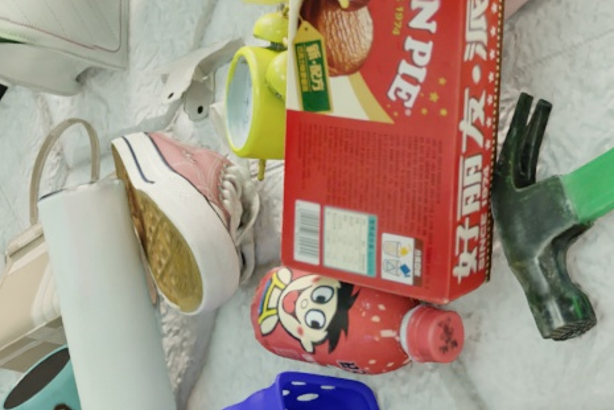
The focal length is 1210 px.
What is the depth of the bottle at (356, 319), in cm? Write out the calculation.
Edge pixels: (250, 304), (460, 353)
Physical span parallel to the image plane ≈ 13.1 cm
Span in pixels = √((460 - 250)² + (353 - 304)²) = 216 px
Depth = focal length · physical span / span in pixels = 1210 · 13.1 / 216 = 73.4 cm
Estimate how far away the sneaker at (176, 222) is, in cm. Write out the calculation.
Edge pixels: (156, 131), (214, 310)
Physical span parallel to the image plane ≈ 13.3 cm
Span in pixels = √((214 - 156)² + (310 - 131)²) = 188 px
Depth = focal length · physical span / span in pixels = 1210 · 13.3 / 188 = 85.6 cm
